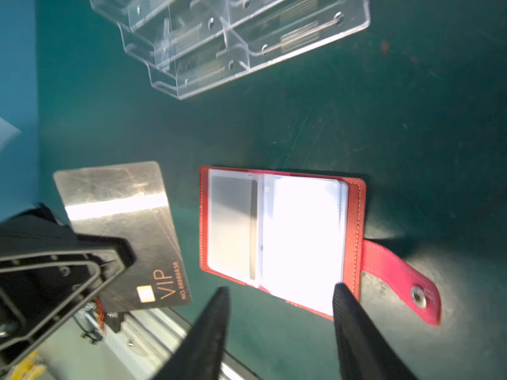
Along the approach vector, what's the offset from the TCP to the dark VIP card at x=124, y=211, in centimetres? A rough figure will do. That'd be 4 centimetres.
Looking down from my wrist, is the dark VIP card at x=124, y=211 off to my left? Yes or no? yes
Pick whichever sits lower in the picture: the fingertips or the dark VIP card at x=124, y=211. The fingertips are lower in the picture.
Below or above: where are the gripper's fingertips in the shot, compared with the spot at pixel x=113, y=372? In the shot, the gripper's fingertips are above the spot at pixel x=113, y=372.
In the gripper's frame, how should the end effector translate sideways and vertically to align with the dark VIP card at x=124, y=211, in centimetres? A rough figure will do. Move the gripper 9 centimetres left and 2 centimetres up.
